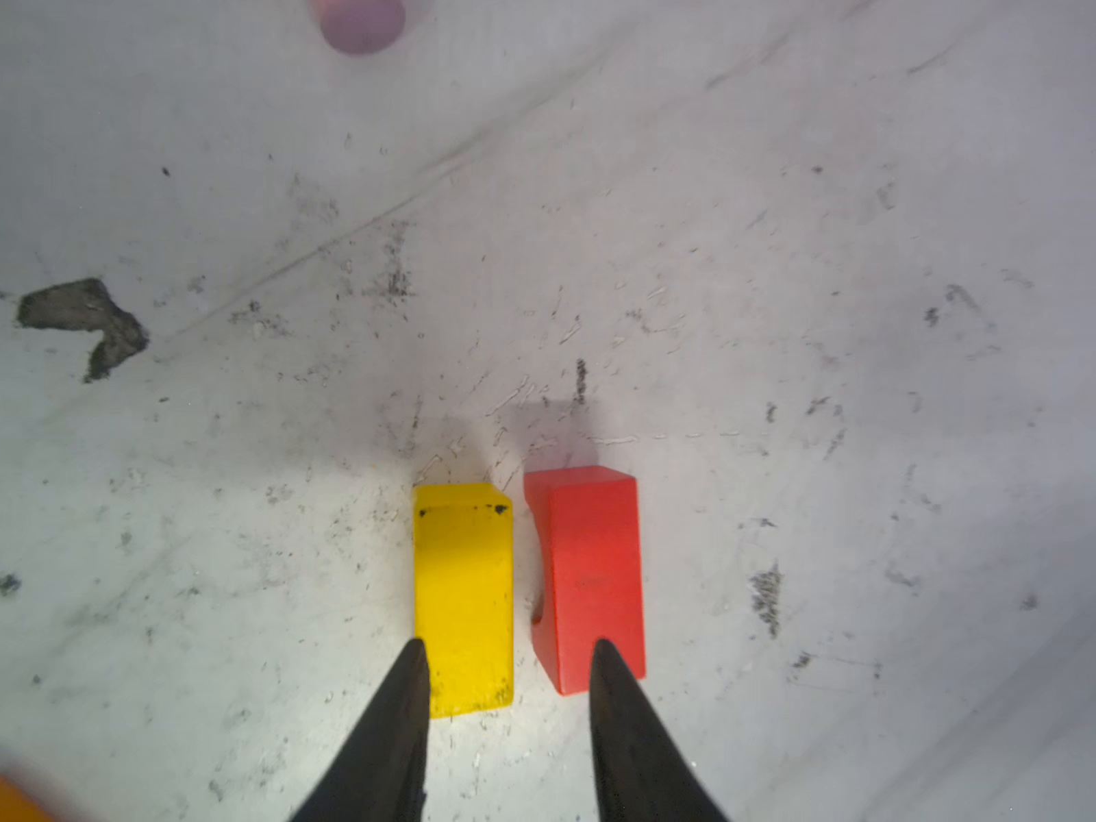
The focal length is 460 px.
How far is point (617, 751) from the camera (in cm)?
7.3
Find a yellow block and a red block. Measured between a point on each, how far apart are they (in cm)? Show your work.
Yellow block: at (464, 515), depth ≈ 13.2 cm
Red block: at (583, 501), depth ≈ 14.0 cm
Difference across the image ≈ 3.5 cm
Depth difference = 14.0 - 13.2 = 0.8 cm
Total distance = √(difference across the image² + depth difference²) = √(3.5² + 0.8²) = 3.6 cm
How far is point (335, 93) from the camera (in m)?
0.149
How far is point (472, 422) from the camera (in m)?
0.162
